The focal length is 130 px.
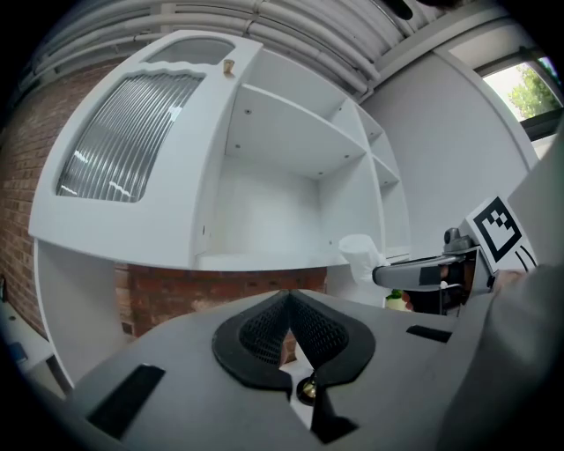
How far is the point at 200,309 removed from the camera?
33.9 centimetres

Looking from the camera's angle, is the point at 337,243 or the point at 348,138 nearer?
the point at 348,138

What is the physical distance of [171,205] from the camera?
103 mm

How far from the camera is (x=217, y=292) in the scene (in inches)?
14.73

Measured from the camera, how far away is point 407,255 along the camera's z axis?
0.41 metres

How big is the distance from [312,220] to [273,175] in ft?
0.72

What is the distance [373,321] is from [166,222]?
0.17 metres

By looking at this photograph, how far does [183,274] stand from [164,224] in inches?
13.65

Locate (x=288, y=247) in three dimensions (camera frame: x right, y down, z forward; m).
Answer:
(0.010, 0.078, 0.440)

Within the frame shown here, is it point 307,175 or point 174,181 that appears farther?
point 307,175

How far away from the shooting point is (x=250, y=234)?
15.37 inches

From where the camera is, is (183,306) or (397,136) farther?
(397,136)

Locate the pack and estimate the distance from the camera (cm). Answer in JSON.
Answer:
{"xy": [361, 256], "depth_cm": 14.3}

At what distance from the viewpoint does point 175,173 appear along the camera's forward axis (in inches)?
4.23

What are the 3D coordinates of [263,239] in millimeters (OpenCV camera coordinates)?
(-69, 45, 405)

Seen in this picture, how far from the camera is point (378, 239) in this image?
0.31 metres

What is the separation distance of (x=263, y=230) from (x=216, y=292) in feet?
0.84

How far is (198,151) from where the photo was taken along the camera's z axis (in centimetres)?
12.0
